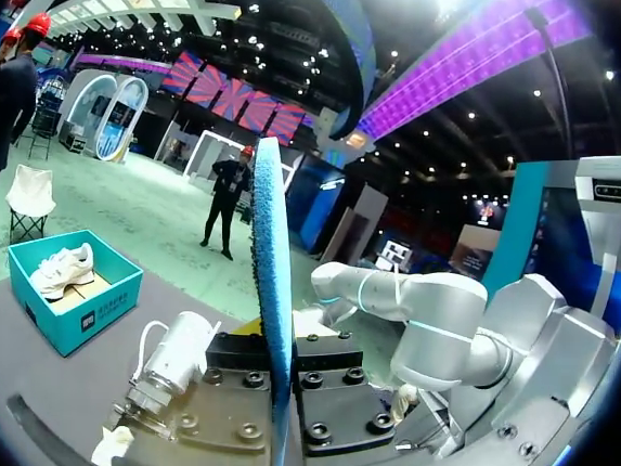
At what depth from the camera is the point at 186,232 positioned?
3479 millimetres

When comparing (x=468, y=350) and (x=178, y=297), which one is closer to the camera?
(x=468, y=350)

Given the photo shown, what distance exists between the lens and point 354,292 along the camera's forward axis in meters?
0.506

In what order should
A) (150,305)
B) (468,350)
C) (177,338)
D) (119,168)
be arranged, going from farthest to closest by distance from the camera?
(119,168) > (150,305) > (177,338) > (468,350)

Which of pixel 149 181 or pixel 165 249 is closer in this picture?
pixel 165 249

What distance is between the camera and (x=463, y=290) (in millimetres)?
264

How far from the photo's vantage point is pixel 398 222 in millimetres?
6458

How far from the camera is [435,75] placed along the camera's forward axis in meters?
2.736

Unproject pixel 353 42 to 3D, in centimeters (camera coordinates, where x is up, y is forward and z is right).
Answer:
(334.8, 297.6, 84.3)

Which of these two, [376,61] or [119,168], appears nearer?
[376,61]

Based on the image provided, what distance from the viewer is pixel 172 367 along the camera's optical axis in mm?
320

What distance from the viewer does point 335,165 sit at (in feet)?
21.083

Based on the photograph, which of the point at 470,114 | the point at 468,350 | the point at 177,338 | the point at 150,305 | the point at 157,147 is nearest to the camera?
the point at 468,350

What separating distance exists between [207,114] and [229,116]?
801 mm

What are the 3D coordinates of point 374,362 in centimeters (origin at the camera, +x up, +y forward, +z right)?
(-161.5, 247.1, 82.3)

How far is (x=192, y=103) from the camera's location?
18.713 feet

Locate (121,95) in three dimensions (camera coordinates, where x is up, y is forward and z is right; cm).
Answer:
(353.5, 354.9, -475.5)

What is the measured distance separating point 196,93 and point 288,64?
119.61 inches

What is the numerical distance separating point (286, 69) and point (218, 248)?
5072 millimetres

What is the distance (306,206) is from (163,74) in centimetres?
650.1

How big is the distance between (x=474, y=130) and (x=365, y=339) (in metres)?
4.991

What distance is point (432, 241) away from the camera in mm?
6148

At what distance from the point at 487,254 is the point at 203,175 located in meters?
8.370
